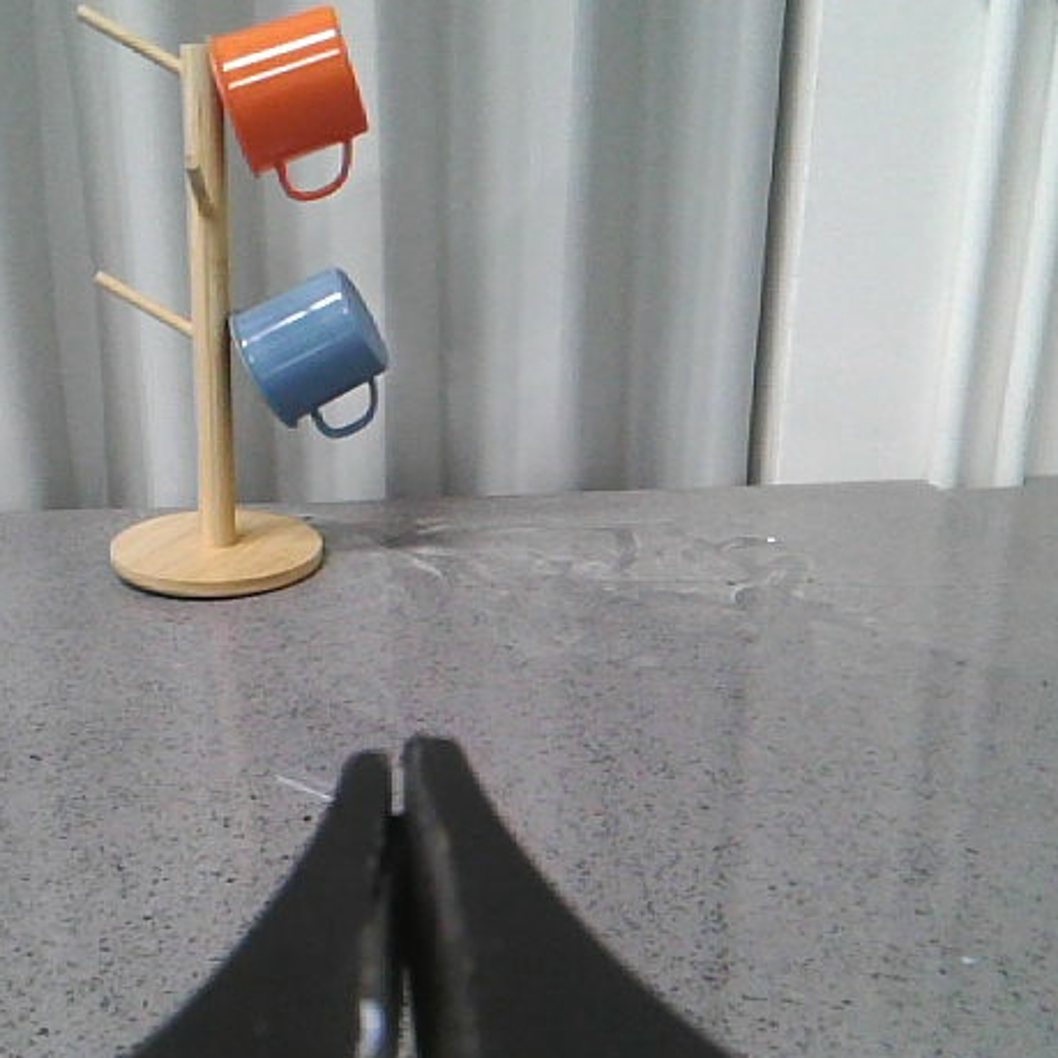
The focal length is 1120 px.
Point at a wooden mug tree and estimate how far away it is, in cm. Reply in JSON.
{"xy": [227, 549], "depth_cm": 65.2}
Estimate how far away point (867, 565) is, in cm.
65.8
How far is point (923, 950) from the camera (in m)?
0.335
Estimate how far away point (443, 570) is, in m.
0.660
